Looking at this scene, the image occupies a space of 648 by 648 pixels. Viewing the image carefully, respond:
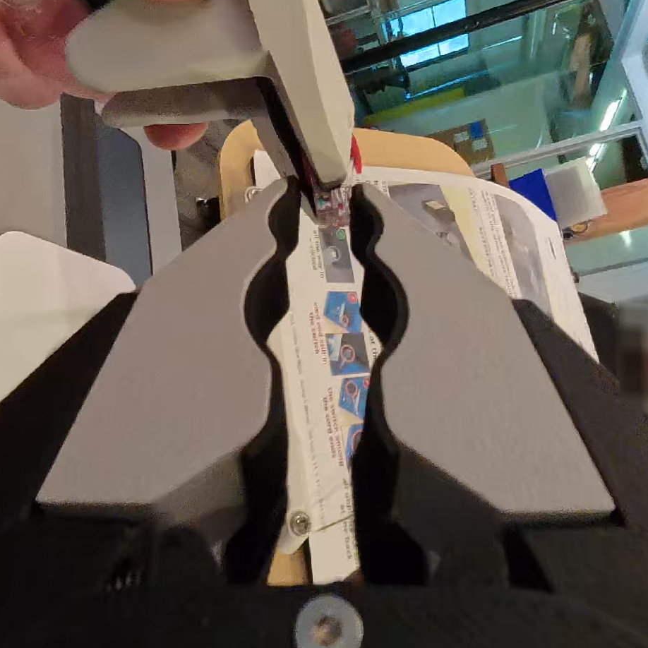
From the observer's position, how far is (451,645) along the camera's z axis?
0.176 feet

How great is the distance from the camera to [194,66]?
0.402 feet

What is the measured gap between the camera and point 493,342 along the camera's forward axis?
0.286 feet

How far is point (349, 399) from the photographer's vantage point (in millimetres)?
369

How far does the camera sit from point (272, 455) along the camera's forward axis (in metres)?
0.079

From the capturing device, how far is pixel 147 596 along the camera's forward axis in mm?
56

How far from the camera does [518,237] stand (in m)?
0.504

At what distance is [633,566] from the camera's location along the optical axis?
0.206 feet
